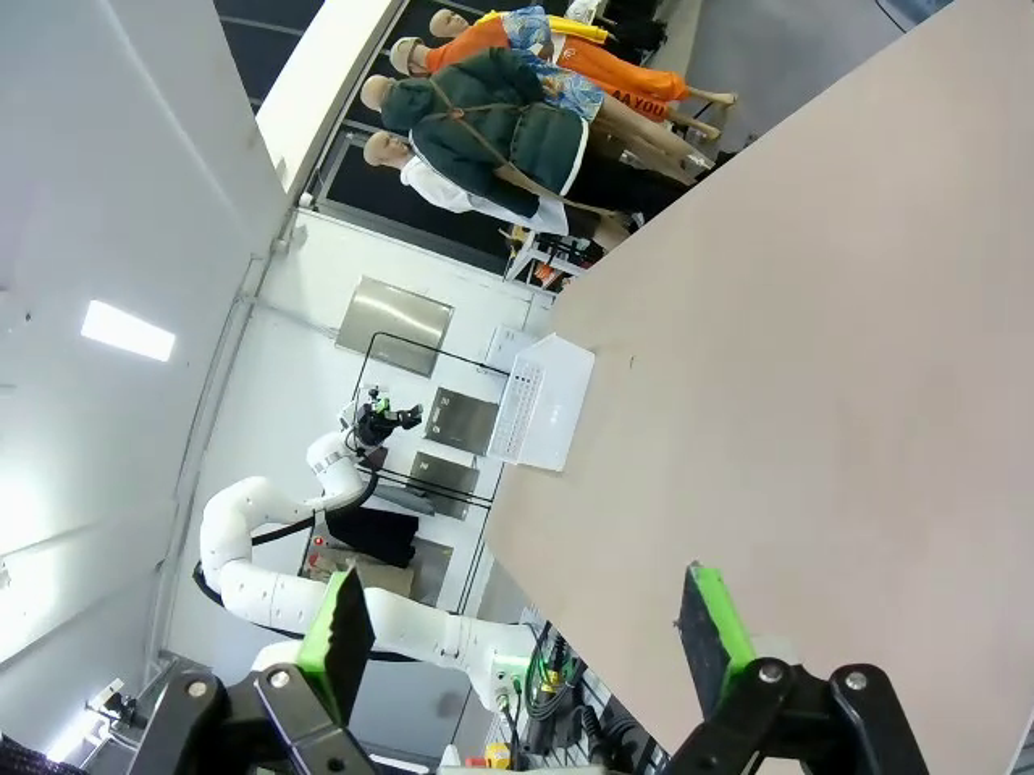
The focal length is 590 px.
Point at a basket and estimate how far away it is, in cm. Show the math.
Pixel: (542, 402)
Edge pixels: (523, 463), (561, 338)
Span in pixels = √((561 - 523)² + (463 - 338)²) = 131 px
Physical span ≈ 19.4 cm
Depth = focal length · physical span / span in pixels = 590 · 19.4 / 131 = 87.4 cm
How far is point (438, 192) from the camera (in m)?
2.360
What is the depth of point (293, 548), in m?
3.995
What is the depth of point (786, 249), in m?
0.464
